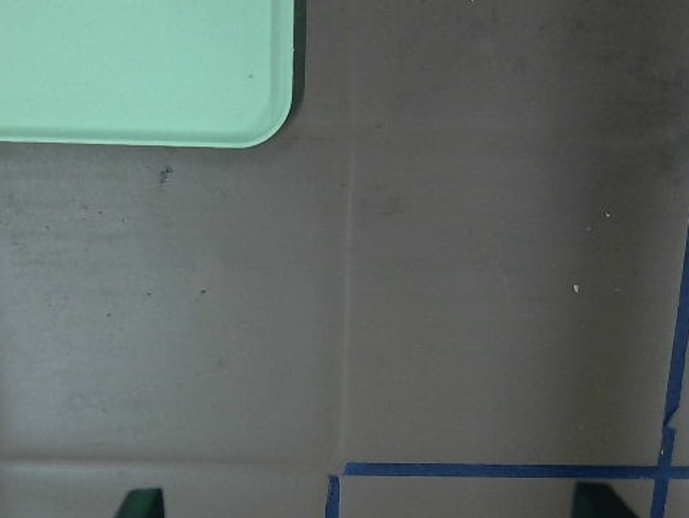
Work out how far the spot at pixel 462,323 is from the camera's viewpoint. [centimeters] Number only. 45.9
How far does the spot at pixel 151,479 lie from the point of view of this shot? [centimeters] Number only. 46.7
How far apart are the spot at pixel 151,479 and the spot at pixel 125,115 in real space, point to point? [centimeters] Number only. 25.2
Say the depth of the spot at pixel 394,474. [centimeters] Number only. 47.7
